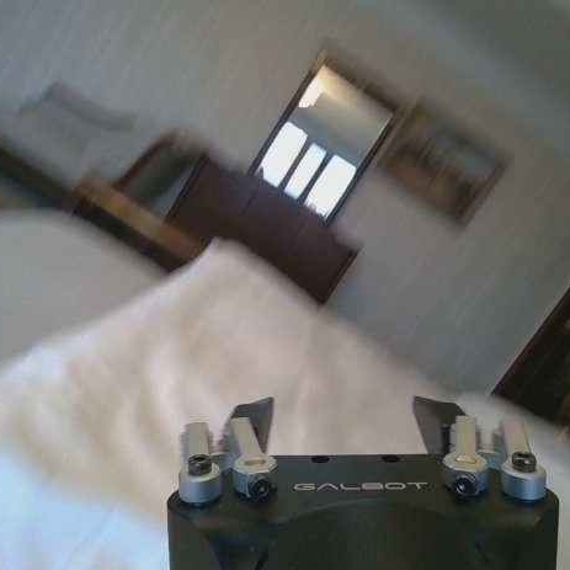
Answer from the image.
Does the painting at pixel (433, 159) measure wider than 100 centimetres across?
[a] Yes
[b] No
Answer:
[b] No
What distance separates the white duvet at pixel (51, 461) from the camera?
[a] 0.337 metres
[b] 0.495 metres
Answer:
[a] 0.337 metres
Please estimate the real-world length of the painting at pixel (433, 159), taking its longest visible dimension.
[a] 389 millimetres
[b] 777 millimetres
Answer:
[b] 777 millimetres
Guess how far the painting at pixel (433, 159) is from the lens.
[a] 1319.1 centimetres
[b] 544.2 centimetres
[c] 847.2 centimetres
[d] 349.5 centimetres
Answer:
[d] 349.5 centimetres
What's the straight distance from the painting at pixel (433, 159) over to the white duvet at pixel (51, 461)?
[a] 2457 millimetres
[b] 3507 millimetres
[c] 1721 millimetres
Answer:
[b] 3507 millimetres
